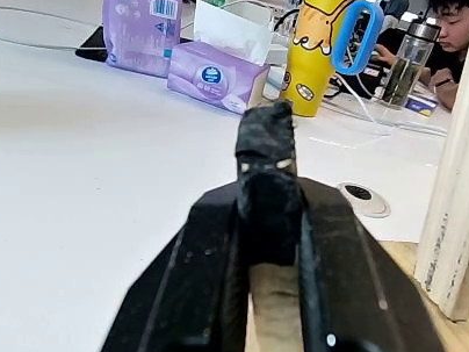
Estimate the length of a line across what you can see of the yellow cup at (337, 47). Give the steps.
True size: about 11.6 cm
Opposite edges: (294, 35), (369, 56)
Size in pixels = sqrt((369 - 294)^2 + (56 - 35)^2) = 78 px
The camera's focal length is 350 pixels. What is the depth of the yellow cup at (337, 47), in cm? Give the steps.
Distance from the camera = focal length * true size / size in pixels = 350 * 11.6 / 78 = 52.1 cm
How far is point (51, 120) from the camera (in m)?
0.30
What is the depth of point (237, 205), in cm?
7.9
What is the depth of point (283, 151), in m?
0.07
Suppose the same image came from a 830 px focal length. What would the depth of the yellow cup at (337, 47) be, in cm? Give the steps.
Distance from the camera = focal length * true size / size in pixels = 830 * 11.6 / 78 = 123.4 cm
